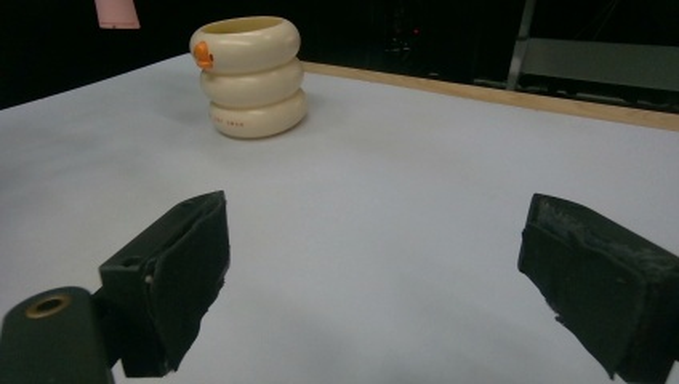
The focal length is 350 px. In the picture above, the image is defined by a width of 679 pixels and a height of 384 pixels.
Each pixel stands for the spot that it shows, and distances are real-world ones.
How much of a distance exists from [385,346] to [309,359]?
1.42 inches

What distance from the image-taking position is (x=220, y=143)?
34.6 cm

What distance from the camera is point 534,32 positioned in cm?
146.3

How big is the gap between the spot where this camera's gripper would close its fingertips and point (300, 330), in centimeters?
9.4

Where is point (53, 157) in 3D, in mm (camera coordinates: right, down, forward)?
(-287, -34, 347)

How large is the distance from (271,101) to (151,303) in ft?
0.955

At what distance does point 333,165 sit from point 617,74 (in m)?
1.546

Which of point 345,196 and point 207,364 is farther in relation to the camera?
point 345,196

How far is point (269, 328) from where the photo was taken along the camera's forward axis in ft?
0.581

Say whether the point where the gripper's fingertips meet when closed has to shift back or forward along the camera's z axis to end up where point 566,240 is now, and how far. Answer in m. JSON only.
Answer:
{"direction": "back", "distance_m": 0.038}

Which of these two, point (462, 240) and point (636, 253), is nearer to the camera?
point (636, 253)

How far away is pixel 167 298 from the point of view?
0.064 metres

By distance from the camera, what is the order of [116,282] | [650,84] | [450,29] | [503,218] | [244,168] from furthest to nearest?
[450,29]
[650,84]
[244,168]
[503,218]
[116,282]

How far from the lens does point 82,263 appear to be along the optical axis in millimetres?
224

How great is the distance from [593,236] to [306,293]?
0.151 metres

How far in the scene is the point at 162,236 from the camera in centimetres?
6.9

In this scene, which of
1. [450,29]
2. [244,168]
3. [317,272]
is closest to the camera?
[317,272]

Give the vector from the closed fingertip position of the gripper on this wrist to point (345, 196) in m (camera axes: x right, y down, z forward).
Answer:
(-0.004, -0.003, 0.151)

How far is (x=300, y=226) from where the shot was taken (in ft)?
0.784

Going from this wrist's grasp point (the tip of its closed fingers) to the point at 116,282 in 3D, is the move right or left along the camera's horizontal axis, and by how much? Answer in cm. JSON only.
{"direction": "left", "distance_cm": 4.7}

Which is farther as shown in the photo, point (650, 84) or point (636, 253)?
point (650, 84)

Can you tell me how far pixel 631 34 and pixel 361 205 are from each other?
1806 millimetres

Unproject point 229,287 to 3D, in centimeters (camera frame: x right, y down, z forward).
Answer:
(-6.3, 5.5, 20.1)

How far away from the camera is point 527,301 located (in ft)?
0.590

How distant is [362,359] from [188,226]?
4.74 inches

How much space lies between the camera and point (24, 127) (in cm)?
41.5

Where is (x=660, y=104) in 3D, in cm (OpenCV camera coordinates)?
(142.3, -38.5, 153.2)
